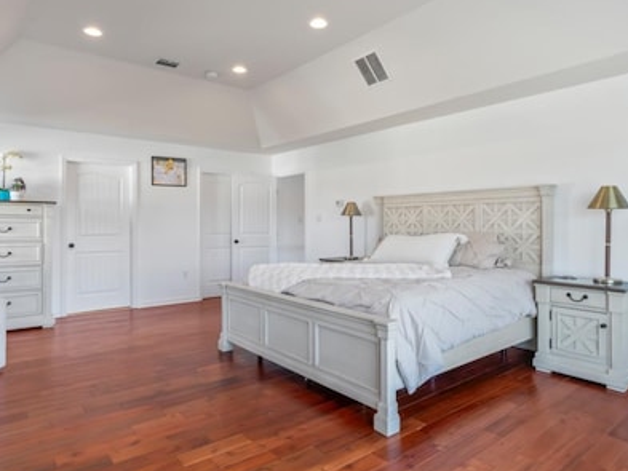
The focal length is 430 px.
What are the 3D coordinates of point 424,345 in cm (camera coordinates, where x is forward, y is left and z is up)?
(264, -66, -66)

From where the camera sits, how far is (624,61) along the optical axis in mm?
3102

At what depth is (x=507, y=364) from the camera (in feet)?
12.1

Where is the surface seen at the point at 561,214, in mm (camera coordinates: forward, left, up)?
(3813, -2161, 189)

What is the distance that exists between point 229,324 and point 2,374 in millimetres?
1775

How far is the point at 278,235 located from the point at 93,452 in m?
5.68

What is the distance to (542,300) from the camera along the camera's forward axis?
11.5ft

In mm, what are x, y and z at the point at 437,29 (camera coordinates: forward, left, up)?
(3434, -989, 1666)

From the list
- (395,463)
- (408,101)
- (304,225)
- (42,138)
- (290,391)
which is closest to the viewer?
(395,463)

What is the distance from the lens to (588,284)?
3.26 m

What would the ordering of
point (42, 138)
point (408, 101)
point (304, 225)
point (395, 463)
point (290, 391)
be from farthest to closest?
1. point (304, 225)
2. point (42, 138)
3. point (408, 101)
4. point (290, 391)
5. point (395, 463)

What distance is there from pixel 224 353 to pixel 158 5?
2.93 meters

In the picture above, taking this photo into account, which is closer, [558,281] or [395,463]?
[395,463]

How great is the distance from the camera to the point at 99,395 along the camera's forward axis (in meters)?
3.00

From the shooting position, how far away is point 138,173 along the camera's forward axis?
19.5ft

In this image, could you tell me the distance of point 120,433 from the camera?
2.48 metres

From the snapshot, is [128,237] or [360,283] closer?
[360,283]

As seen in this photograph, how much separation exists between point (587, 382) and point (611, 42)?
2.42 meters

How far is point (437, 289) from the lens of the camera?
2917 millimetres

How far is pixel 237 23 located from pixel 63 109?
2.60 metres

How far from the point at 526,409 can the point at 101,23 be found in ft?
14.1

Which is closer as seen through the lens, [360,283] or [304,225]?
[360,283]

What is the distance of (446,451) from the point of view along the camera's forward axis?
7.58ft
